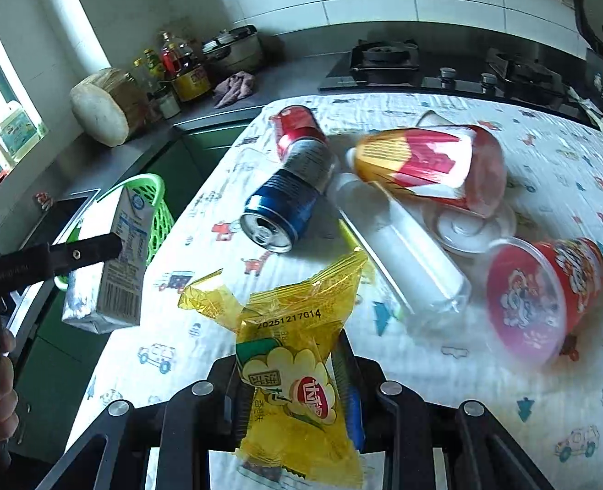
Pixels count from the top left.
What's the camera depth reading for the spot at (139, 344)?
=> 24.4 cm.
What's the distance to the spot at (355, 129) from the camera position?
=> 40.6 cm.
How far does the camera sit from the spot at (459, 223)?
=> 24.1 cm.
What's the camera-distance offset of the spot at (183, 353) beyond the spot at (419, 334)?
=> 3.6 cm.
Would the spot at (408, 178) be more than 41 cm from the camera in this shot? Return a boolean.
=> False
